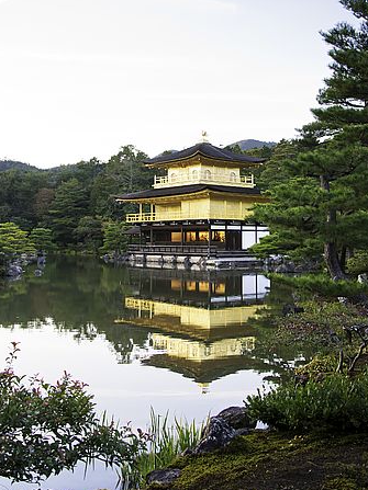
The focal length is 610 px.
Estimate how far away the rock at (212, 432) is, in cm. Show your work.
Endpoints: (219, 416), (196, 453)
True size ~ 31.1 cm
Apparent size = sqrt((219 - 196)**2 + (453 - 416)**2) = 44 px
Distance = focal length * true size / apparent size = 610 * 31.1 / 44 = 431.2 cm
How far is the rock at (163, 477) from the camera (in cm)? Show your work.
Endpoints: (146, 477), (179, 477)
True size ~ 20.9 cm
Apparent size = 179 - 146 = 33 px
Distance = focal length * true size / apparent size = 610 * 20.9 / 33 = 386.3 cm
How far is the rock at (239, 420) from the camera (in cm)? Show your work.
Endpoints: (226, 408), (253, 429)
True size ~ 27.7 cm
Apparent size = sqrt((253 - 226)**2 + (429 - 408)**2) = 34 px
Distance = focal length * true size / apparent size = 610 * 27.7 / 34 = 497.0 cm
